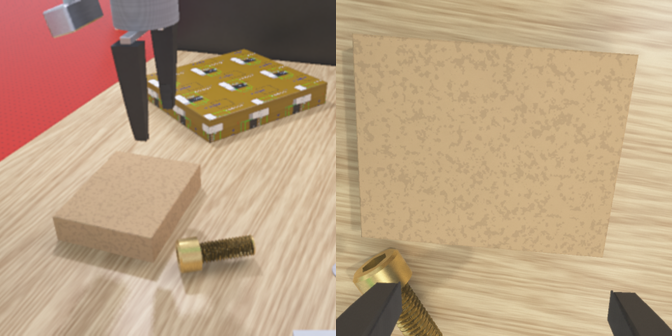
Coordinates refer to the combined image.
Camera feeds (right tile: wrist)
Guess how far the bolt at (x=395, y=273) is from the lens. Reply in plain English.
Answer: 7.6 inches, roughly.
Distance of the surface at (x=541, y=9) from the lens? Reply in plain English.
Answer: Approximately 6.9 inches.
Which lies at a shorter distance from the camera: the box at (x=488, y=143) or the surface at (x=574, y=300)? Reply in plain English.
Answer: Going with the box at (x=488, y=143).
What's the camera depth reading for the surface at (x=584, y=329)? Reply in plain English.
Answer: Close to 9.0 inches.
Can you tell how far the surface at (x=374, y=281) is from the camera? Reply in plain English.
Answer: 7.4 inches or so.
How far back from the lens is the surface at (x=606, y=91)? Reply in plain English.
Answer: That's 6.1 inches.
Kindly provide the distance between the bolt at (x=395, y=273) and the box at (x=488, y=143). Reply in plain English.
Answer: Best guess: 3.9 inches.
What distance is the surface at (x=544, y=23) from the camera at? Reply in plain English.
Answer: The camera is 7.0 inches from the surface at (x=544, y=23).
